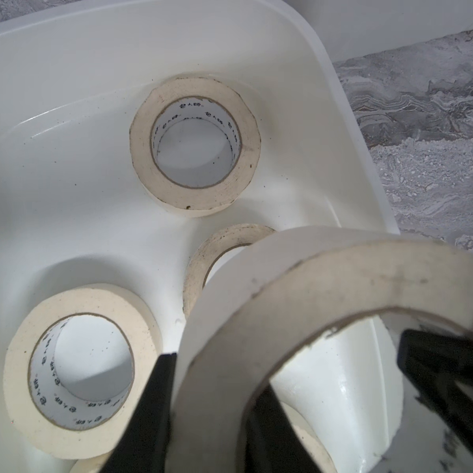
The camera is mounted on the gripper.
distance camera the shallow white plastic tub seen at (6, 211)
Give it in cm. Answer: 25 cm
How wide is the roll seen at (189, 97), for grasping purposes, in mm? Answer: 116 mm
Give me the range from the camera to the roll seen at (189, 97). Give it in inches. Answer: 10 in
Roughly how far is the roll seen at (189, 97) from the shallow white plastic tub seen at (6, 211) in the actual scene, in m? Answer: 0.20 m
